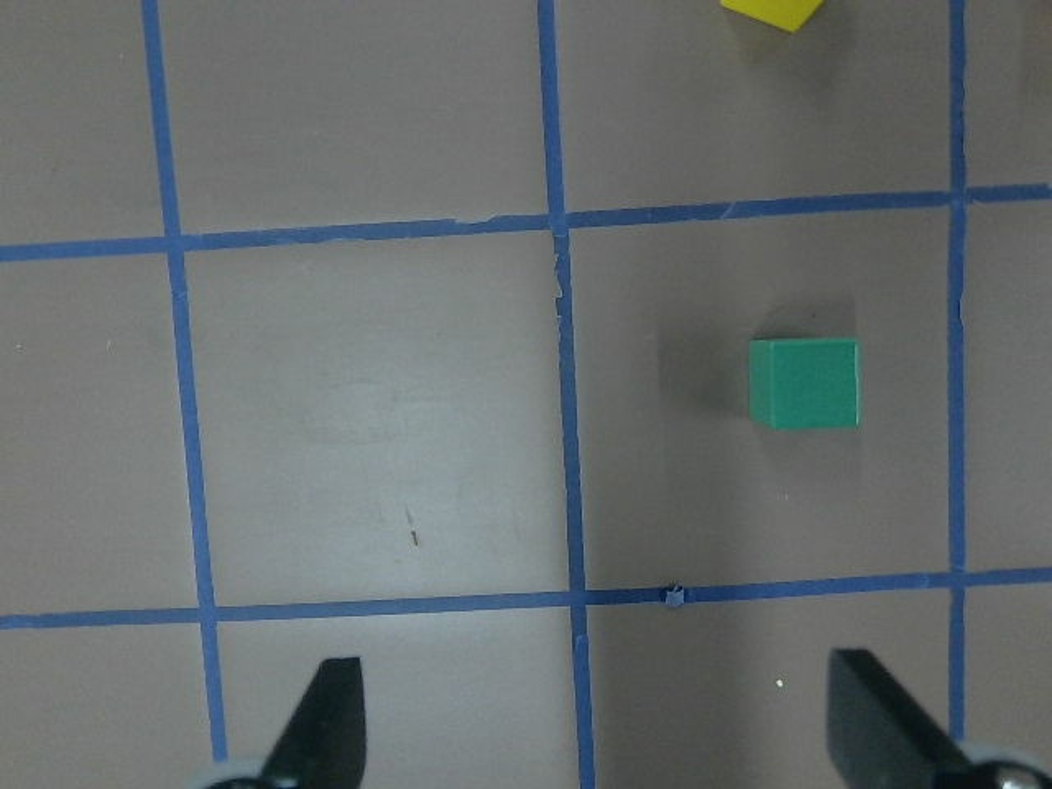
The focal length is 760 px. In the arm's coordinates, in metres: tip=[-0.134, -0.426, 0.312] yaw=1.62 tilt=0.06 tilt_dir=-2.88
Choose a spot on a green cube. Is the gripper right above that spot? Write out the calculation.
Green cube: pixel (806, 387)
Going straight down, the gripper lands at: (561, 461)
Offset right in the picture ≈ 0.135 m
Offset up in the picture ≈ 0.046 m
Picture right, in the arm's axes = (cos(yaw), sin(yaw)) = (cos(1.62), sin(1.62)) = (-0.049, 0.999)
Picture up, in the arm's axes = (-sin(yaw), cos(yaw)) = (-0.999, -0.049)
Move = offset right × picture right + offset up × picture up = 0.135 × (-0.049, 0.999) + 0.046 × (-0.999, -0.049) = (-0.053, 0.133) m
New position = tip + move = (-0.134, -0.426) + (-0.053, 0.133) = (-0.187, -0.293) m
Length of the move = √((-0.053)² + 0.133²) = 0.143 m
Lined up (within 0.02 m)? 0.143 ≥ 0.02, so no
